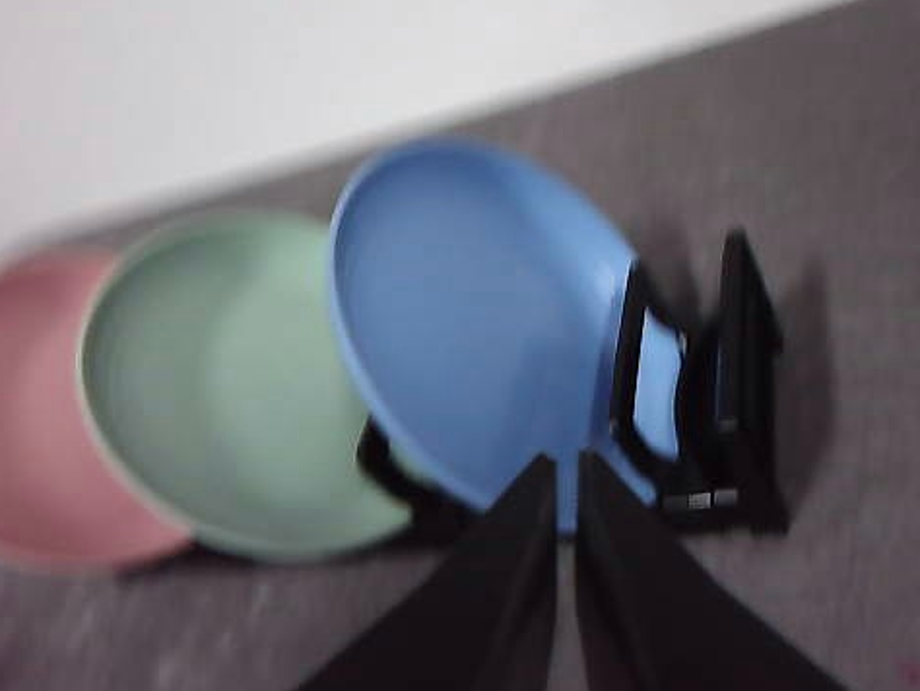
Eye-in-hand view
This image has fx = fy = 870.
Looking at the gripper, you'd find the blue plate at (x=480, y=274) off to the left in this shot.
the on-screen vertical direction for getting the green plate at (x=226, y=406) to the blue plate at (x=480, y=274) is up
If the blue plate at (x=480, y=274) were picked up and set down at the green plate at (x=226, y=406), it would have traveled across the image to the left.
